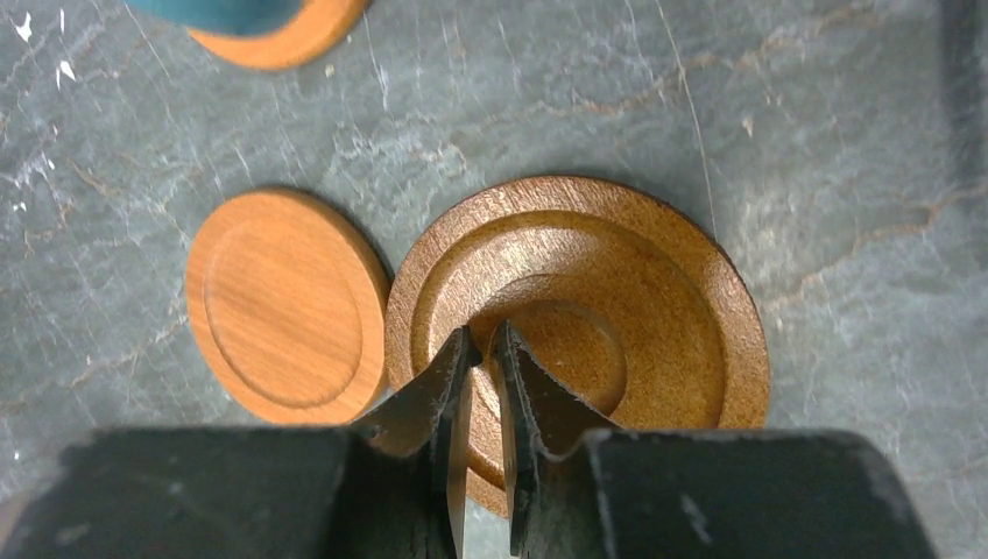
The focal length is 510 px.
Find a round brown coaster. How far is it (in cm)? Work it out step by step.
Pixel: (560, 253)
Endpoints: (402, 266), (761, 329)
Span in pixels = √((761 − 402)² + (329 − 266)²) = 364 px
Real span ≈ 9.9 cm
Distance from the camera = focal length × real span / span in pixels = 510 × 9.9 / 364 = 13.9 cm
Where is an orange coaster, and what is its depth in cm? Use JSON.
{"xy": [286, 284], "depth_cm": 17.5}
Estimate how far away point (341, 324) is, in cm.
17.0
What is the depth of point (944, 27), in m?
0.105
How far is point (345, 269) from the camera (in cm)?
16.4
